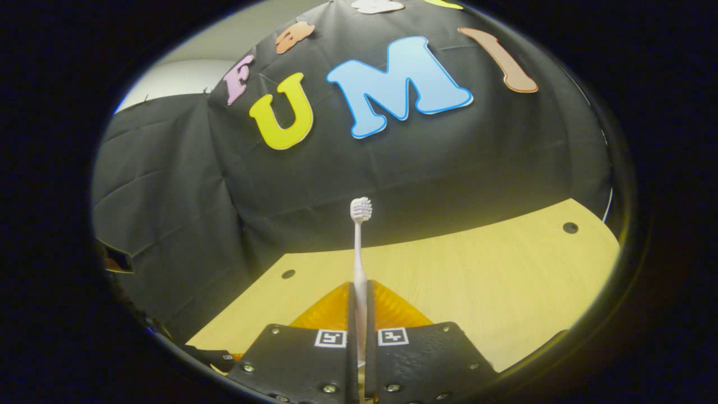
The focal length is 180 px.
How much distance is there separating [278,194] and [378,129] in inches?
21.01

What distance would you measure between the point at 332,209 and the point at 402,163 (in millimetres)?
320

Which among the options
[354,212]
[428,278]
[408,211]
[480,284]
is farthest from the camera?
[408,211]

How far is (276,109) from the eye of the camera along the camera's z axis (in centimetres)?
58.9

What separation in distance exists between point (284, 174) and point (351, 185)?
315 mm

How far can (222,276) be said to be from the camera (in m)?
0.76

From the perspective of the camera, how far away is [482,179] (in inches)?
15.63

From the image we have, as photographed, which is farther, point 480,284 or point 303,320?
point 480,284

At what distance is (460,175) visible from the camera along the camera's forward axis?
422mm

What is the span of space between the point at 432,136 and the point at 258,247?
1137 millimetres

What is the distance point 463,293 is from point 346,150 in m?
0.54

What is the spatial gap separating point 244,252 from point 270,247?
0.23 meters

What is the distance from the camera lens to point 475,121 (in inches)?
13.19

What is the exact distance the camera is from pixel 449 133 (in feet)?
1.27

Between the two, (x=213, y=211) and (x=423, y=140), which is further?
(x=213, y=211)

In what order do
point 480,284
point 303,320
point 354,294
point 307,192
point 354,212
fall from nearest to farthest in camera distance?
1. point 303,320
2. point 354,294
3. point 354,212
4. point 480,284
5. point 307,192

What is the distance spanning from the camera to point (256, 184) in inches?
30.80

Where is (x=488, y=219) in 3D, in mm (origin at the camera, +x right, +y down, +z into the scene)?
(378, 41, 430)

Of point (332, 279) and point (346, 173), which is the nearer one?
point (332, 279)

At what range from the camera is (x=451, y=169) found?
0.43 m

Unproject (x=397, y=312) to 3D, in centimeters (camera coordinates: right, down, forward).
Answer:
(2.1, 6.7, 8.3)

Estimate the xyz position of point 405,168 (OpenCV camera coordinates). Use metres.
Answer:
(0.129, -0.123, 0.486)

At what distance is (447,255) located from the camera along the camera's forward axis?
394mm
